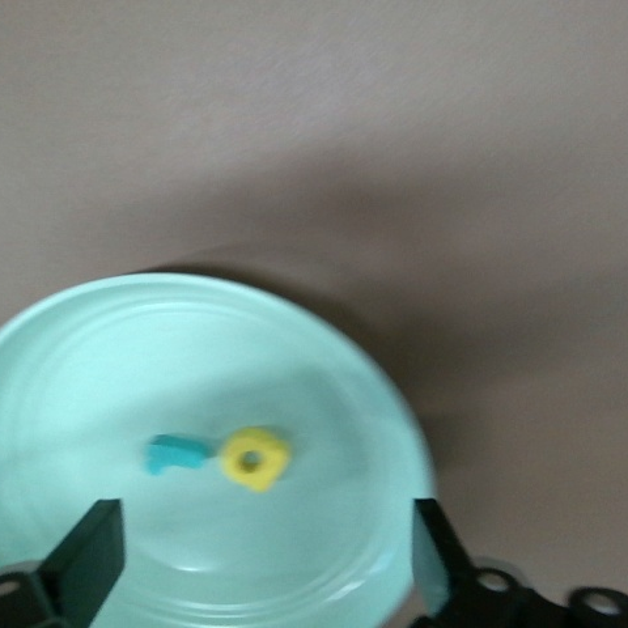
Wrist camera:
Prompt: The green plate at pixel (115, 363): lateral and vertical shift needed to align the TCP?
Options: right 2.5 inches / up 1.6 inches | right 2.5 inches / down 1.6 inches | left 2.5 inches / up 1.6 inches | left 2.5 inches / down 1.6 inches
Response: left 2.5 inches / up 1.6 inches

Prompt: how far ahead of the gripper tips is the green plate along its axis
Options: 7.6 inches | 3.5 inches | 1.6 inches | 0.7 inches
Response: 1.6 inches

